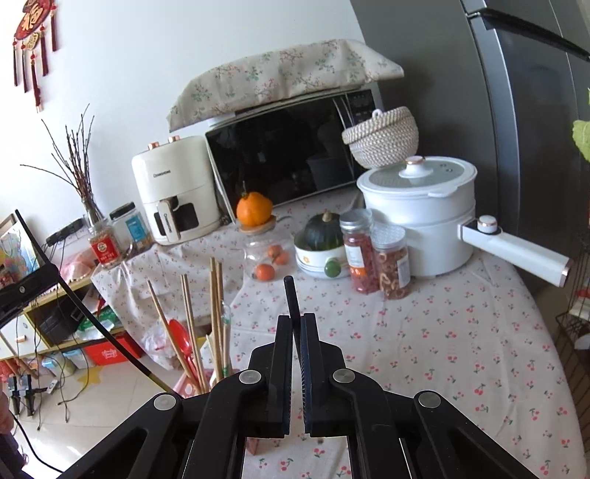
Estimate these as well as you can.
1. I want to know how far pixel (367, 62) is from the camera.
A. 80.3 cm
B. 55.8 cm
B. 55.8 cm
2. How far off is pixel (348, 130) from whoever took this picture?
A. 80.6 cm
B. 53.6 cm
B. 53.6 cm
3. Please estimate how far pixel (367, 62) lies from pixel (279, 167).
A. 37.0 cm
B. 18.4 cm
A. 37.0 cm
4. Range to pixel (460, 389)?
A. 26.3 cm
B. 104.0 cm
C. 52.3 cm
A. 26.3 cm
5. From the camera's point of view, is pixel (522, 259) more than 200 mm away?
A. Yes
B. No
A. Yes
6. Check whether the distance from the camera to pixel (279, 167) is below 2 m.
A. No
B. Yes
B. Yes
